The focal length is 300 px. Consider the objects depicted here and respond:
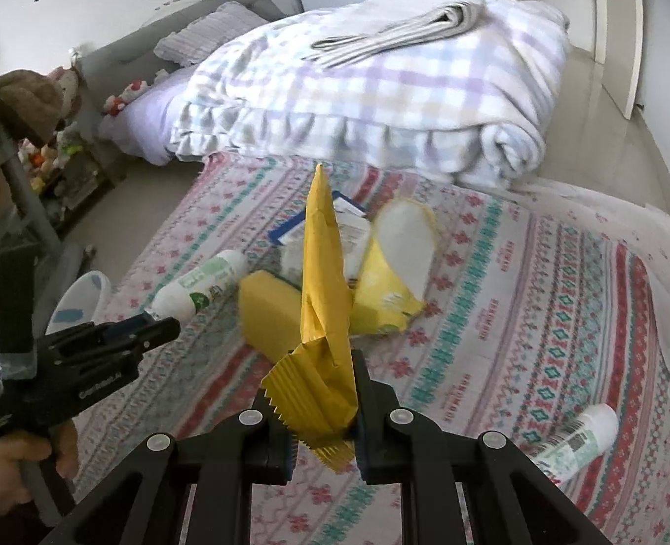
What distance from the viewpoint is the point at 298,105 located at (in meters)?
0.334

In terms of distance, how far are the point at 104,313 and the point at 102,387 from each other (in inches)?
10.39

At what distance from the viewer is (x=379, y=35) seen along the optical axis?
24.0 centimetres

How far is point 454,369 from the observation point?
0.207 meters

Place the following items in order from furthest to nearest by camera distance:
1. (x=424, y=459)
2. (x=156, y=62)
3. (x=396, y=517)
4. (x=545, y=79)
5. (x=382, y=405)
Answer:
1. (x=156, y=62)
2. (x=545, y=79)
3. (x=396, y=517)
4. (x=382, y=405)
5. (x=424, y=459)

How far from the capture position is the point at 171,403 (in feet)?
0.764

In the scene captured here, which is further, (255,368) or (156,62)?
(156,62)

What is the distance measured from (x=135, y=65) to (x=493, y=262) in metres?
1.881

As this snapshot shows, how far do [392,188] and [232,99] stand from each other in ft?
1.094

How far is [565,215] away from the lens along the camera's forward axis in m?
0.261

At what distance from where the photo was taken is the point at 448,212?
0.299m

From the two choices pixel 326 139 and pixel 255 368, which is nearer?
pixel 255 368

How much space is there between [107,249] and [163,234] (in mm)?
912

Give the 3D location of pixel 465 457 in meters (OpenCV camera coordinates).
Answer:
(0.034, 0.047, 0.063)

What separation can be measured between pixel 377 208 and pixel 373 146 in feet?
0.222

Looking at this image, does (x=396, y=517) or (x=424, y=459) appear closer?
(x=424, y=459)

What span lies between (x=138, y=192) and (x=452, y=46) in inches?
57.84

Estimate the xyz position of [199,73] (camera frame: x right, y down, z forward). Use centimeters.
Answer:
(-25.2, -37.8, 44.3)

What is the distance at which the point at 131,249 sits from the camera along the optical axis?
0.940 meters

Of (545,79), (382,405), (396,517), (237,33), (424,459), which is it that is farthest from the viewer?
(237,33)

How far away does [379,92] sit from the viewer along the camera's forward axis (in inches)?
10.64

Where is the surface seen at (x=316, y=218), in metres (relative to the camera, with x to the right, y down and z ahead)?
(-0.007, -0.020, 0.113)

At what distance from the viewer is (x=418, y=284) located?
0.738 feet
